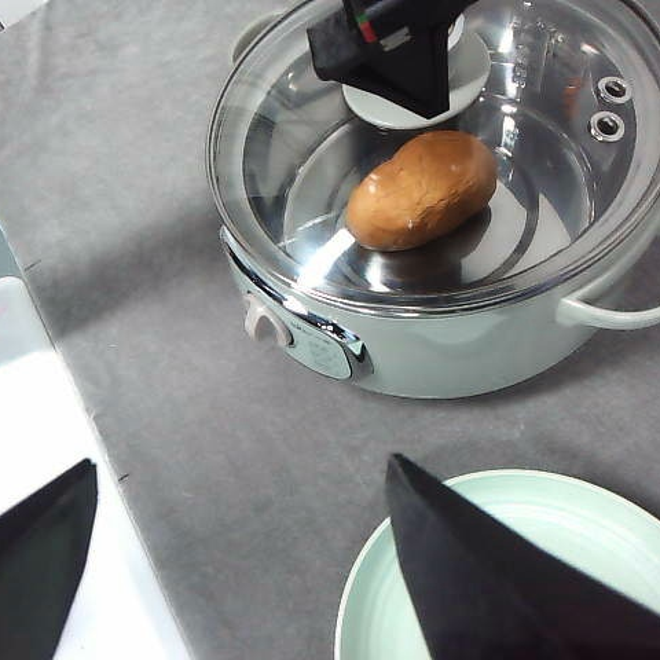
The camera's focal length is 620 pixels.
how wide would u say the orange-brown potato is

2.3 inches.

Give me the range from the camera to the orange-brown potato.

14.2 inches.

